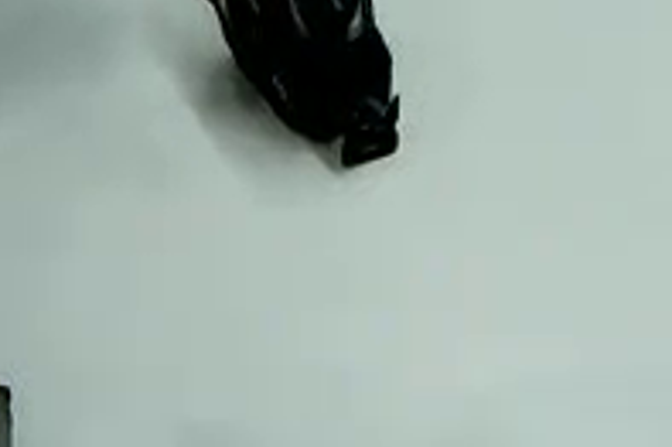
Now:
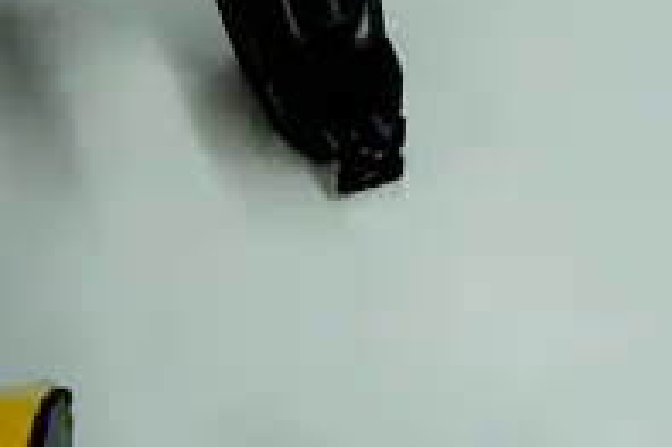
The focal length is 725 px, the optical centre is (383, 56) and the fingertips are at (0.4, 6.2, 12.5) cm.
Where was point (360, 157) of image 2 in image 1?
[360, 133]
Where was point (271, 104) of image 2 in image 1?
[274, 91]
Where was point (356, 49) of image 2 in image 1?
[350, 39]
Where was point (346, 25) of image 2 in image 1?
[343, 16]
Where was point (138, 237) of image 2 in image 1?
[156, 218]
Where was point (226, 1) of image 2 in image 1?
[226, 2]
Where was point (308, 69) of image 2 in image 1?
[310, 60]
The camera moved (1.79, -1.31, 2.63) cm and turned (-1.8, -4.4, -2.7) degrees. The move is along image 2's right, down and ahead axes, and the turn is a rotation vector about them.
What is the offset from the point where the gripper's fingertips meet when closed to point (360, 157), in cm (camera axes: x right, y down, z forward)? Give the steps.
Match in image 1: (360, 133)
Lens distortion: small
Without the rotation = (360, 133) rotated by (1.8, 4.4, 2.7) degrees = (413, 110)
Shift in x = 413 - 360 = 53 px
Pixels from centre = 413 - 383 = 30 px
Depth = (focal length × move right - pixels from centre × move ahead) / shift = (725 × 1.79 - 30 × 2.63) / 53 = (1297.75 - 78.9) / 53 = 1218.85 / 53 = 23.0 cm
Right of the camera = (x - centre x) × depth / focal length = (360 - 383) × 23.0 / 725 = -0.7 cm
Down from the camera = (y - centre y) × depth / focal length = (157 - 56) × 23.0 / 725 = 3.2 cm
Offset = (right, down, depth) - fingertips = (-0.7, 3.2, 23.0) - (0.4, 6.2, 12.5) = (-1.1, -3.0, 10.5) cm
Would the fingertips close on that exact spot? no
